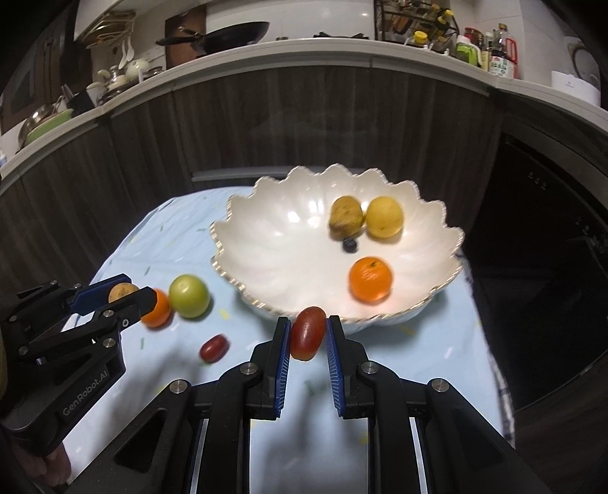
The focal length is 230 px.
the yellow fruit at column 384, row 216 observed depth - 280 mm
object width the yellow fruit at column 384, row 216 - 52 mm
